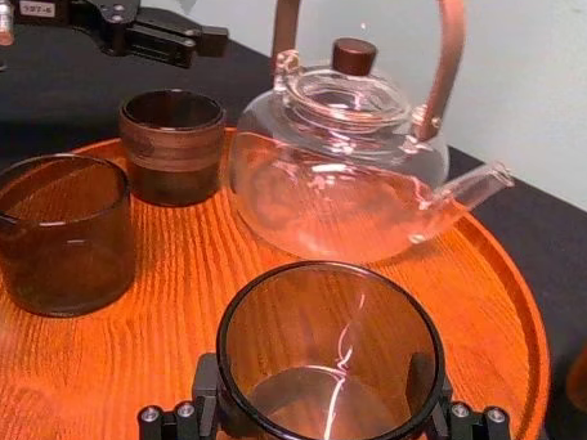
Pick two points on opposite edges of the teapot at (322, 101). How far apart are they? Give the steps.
True size ≈ 14.1 cm
Opposite edges: (237, 125), (458, 64)
Size in the image = √((458 - 237)² + (125 - 64)²) = 229 px
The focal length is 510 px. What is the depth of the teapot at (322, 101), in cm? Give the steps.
Depth = focal length · true size / size in the image = 510 · 14.1 / 229 = 31.4 cm
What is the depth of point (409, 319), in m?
0.177
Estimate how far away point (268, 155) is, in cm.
30.6
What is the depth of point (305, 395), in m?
0.191
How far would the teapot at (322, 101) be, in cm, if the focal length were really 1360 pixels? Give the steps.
Depth = focal length · true size / size in the image = 1360 · 14.1 / 229 = 83.7 cm
